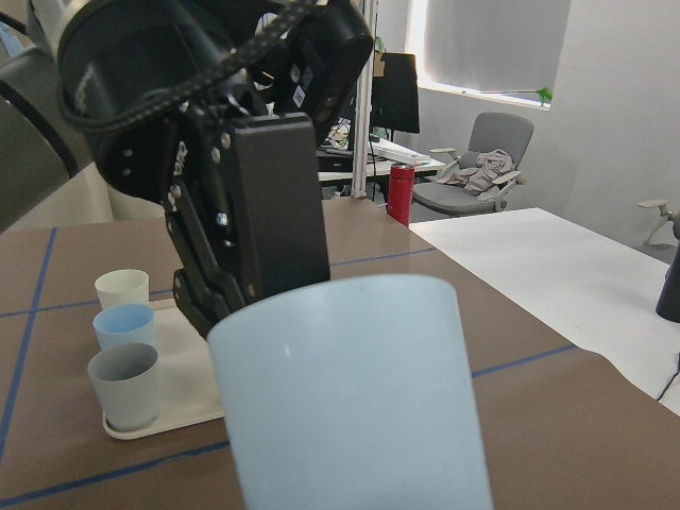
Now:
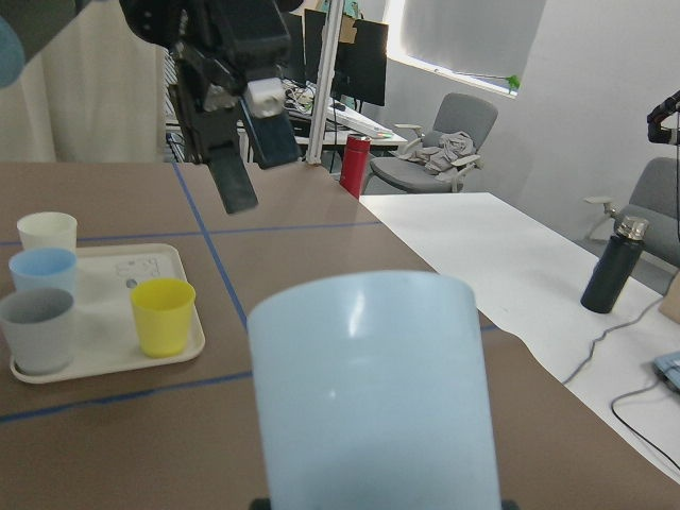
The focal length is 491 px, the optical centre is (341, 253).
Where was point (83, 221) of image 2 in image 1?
[152, 275]
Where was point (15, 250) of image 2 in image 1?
[95, 309]
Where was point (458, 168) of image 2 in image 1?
[499, 186]
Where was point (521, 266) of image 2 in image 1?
[586, 279]
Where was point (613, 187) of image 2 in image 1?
[667, 188]
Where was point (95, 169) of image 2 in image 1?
[154, 224]
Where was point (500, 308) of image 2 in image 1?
[572, 325]
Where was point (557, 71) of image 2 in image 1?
[590, 78]
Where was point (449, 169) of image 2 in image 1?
[491, 188]
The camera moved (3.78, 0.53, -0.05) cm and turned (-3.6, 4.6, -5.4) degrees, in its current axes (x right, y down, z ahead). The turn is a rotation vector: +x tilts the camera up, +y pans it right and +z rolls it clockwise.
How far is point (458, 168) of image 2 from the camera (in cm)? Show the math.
Match in image 1: (499, 186)
Lens distortion: small
Without the rotation = (499, 186) rotated by (3.6, -4.6, 5.4) degrees = (465, 169)
Shift in x = 465 - 458 = 7 px, too small to triangulate
Estimated depth: about 286.7 cm
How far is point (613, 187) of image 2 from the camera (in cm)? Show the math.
Match in image 1: (667, 188)
Lens distortion: small
Without the rotation = (667, 188) rotated by (3.6, -4.6, 5.4) degrees = (621, 188)
Shift in x = 621 - 613 = 8 px, too small to triangulate
Estimated depth: about 260.0 cm
